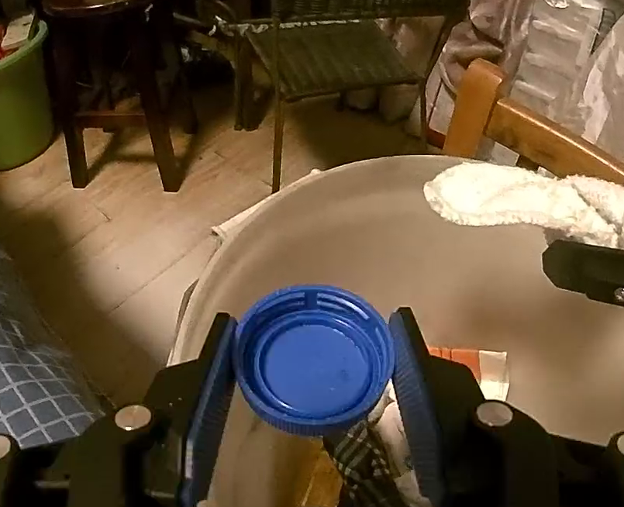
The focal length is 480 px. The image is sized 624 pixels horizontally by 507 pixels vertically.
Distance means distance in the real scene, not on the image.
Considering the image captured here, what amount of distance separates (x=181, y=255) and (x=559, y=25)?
744 millimetres

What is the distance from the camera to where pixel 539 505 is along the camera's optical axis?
2.31 inches

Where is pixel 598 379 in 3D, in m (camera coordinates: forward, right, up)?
(0.264, 0.186, -0.086)

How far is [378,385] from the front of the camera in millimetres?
117

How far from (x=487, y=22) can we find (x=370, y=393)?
93.5 centimetres

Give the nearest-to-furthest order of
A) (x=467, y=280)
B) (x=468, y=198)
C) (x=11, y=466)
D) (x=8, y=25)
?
(x=11, y=466) < (x=468, y=198) < (x=467, y=280) < (x=8, y=25)

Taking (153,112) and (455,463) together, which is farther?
(153,112)

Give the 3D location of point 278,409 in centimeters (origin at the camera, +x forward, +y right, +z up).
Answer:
(11.4, -0.8, -3.9)

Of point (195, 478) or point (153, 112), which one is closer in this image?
point (195, 478)

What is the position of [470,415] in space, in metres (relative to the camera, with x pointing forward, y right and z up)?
(0.082, 0.029, -0.031)

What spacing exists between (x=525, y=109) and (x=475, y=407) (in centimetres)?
29.4

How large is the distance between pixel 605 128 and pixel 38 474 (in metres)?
0.44

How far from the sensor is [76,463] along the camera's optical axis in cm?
6.8

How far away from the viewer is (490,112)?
0.32 m

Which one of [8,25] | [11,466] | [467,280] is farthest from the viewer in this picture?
[8,25]

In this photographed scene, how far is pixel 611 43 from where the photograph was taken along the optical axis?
314 mm

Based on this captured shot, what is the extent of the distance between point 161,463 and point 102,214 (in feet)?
3.10

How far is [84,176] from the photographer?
962mm

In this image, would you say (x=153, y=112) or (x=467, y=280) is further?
(x=153, y=112)

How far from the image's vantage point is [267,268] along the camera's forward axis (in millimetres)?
220

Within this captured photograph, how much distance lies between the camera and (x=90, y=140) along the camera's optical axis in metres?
1.07

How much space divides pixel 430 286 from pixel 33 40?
0.98 meters

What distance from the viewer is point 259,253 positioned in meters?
0.21
